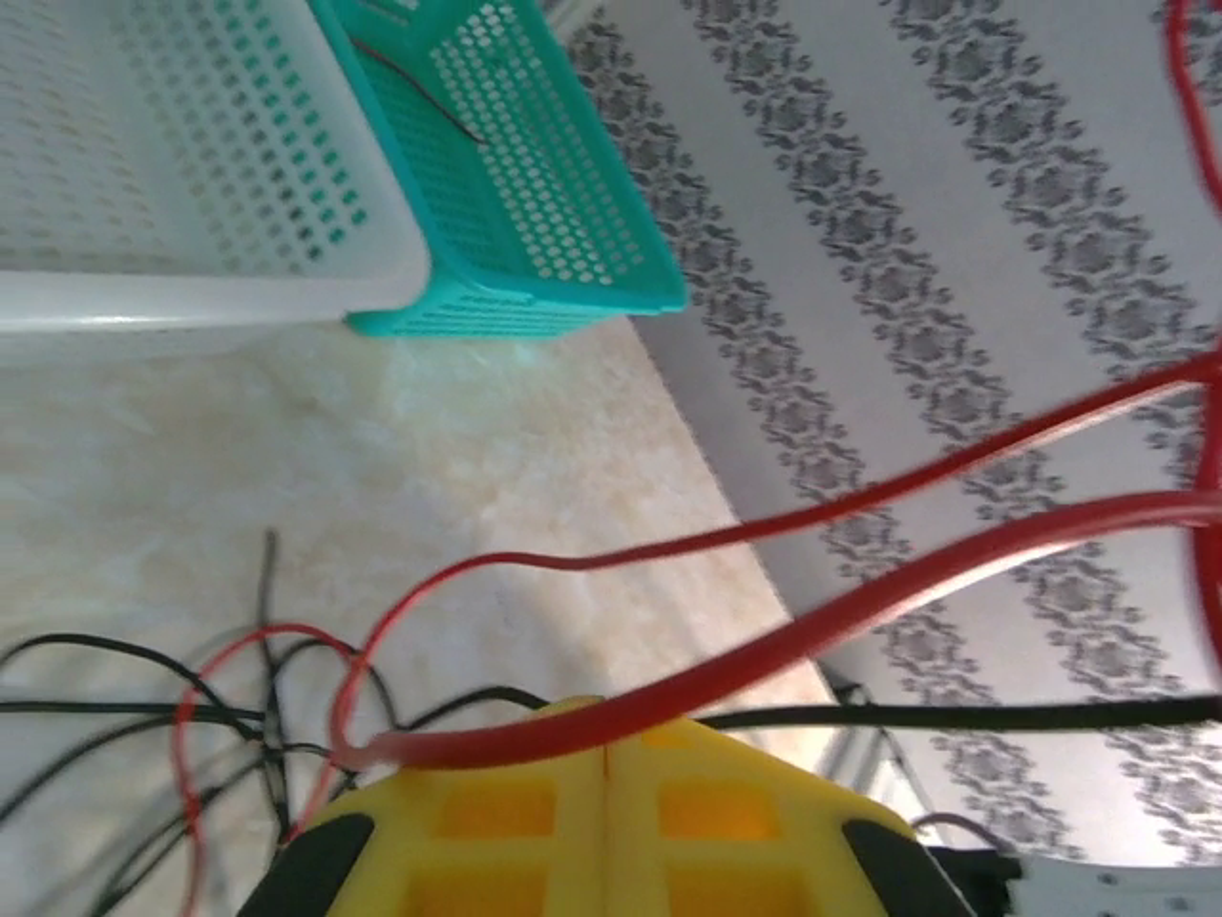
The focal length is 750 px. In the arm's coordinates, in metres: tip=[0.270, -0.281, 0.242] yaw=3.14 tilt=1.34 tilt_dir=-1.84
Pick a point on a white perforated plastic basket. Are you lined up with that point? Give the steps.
White perforated plastic basket: at (197, 180)
Going straight down, the gripper lands at: (604, 739)
Offset right in the image ≈ -0.078 m
Offset up in the image ≈ 0.302 m
Image right, in the arm's axes = (cos(yaw), sin(yaw)) = (cos(3.14), sin(3.14)) = (-1.000, 0.002)
Image up, in the arm's axes = (-sin(yaw), cos(yaw)) = (-0.002, -1.000)
Move = offset right × image right + offset up × image up = -0.078 × (-1.000, 0.002) + 0.302 × (-0.002, -1.000) = (0.077, -0.302) m
New position = tip + move = (0.270, -0.281) + (0.077, -0.302) = (0.347, -0.583) m
Length of the move = √(0.077² + (-0.302)²) = 0.312 m
Lined up (within 0.02 m)? 0.312 ≥ 0.02, so no
